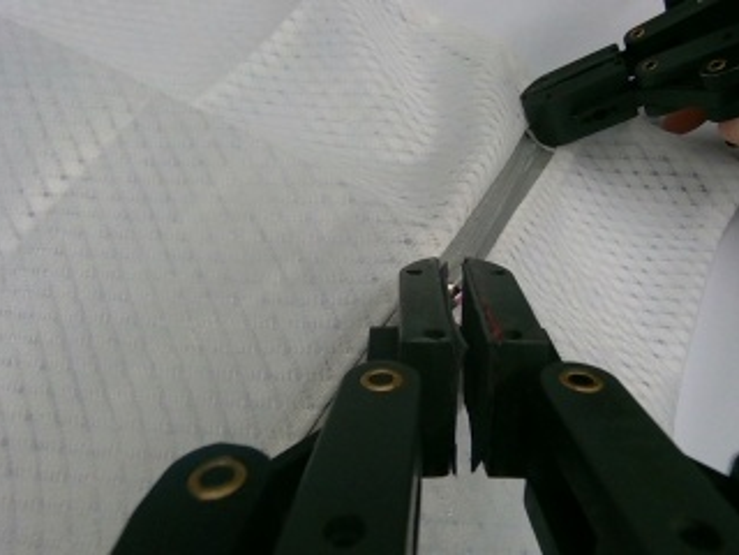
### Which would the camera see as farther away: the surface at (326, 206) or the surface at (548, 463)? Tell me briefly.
The surface at (326, 206) is further away.

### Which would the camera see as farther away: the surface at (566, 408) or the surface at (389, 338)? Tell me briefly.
The surface at (389, 338) is further away.

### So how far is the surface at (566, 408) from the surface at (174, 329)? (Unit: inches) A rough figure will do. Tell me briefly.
Looks like 5in.

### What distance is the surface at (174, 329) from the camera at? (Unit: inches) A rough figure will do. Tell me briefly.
About 6in from the camera.

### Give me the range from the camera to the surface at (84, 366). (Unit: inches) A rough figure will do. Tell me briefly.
The surface at (84, 366) sits about 6in away.

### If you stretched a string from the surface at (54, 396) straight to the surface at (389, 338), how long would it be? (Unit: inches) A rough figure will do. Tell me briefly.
My estimate is 4in.

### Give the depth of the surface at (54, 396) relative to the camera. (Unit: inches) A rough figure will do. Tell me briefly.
Around 6in.

